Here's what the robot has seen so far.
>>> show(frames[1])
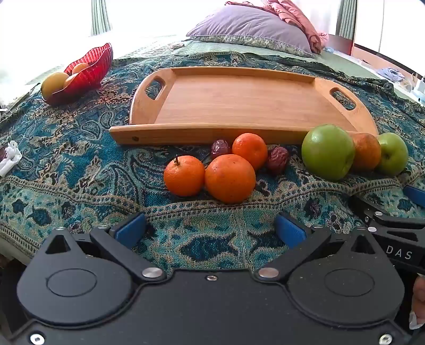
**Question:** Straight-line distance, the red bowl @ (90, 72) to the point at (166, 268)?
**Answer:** 0.405 m

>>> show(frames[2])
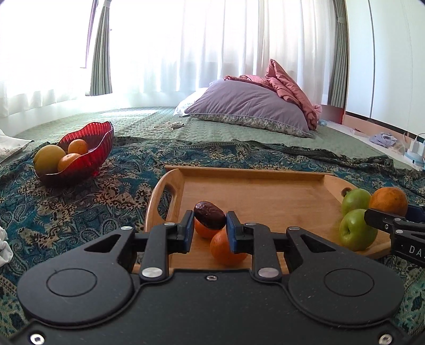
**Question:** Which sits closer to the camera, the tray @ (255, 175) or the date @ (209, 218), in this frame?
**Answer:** The date

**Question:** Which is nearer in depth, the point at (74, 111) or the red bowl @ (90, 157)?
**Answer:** The red bowl @ (90, 157)

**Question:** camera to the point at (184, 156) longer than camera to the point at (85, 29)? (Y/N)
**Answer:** N

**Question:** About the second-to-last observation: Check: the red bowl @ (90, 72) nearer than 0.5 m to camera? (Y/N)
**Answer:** Y

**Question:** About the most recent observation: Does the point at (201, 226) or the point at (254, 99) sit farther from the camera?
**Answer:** The point at (254, 99)

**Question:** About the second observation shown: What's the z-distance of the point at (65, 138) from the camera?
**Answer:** 0.430 m

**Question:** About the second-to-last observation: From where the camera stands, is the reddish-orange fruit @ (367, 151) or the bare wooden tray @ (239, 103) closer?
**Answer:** The reddish-orange fruit

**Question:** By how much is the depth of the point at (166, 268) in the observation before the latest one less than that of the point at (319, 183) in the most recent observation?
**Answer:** 0.281 m

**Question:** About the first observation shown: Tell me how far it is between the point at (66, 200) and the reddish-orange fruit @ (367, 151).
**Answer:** 0.310 m

